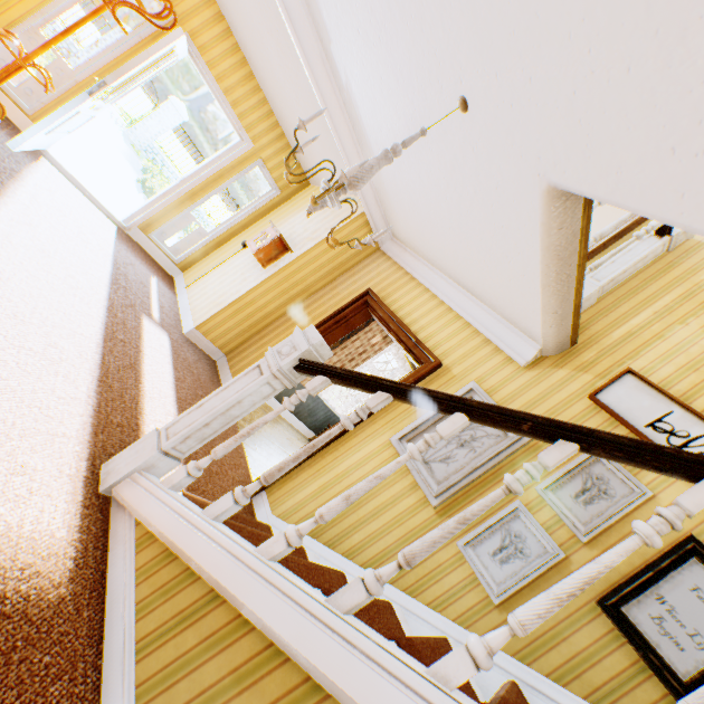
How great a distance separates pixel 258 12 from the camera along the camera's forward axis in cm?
392

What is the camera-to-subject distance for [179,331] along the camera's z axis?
4798mm

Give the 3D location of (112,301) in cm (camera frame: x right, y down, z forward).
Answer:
(-247, -52, 369)

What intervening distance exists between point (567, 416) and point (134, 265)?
211 inches

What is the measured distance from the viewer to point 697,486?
1147mm

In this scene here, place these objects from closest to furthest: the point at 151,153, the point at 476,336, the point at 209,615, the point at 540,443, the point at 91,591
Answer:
the point at 209,615 < the point at 91,591 < the point at 540,443 < the point at 476,336 < the point at 151,153

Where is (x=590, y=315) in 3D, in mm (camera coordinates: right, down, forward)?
(2301, -348, 3451)

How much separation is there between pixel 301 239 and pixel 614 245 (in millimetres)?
3794

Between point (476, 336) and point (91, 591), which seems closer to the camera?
point (91, 591)

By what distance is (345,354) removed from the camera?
629cm

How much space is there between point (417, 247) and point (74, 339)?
373cm

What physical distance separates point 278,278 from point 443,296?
2256 millimetres

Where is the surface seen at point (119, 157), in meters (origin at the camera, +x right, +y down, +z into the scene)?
(-6.65, -5.56, 10.23)

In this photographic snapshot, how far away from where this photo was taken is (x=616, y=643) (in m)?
2.16

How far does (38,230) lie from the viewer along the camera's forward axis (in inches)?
129

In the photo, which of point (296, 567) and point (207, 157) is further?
point (207, 157)

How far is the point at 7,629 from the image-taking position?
4.53 ft

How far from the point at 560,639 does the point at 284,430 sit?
4753mm

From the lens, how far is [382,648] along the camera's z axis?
1.20 meters

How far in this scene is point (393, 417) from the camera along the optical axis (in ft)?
12.0

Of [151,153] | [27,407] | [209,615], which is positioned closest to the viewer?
[209,615]

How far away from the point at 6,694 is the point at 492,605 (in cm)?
258
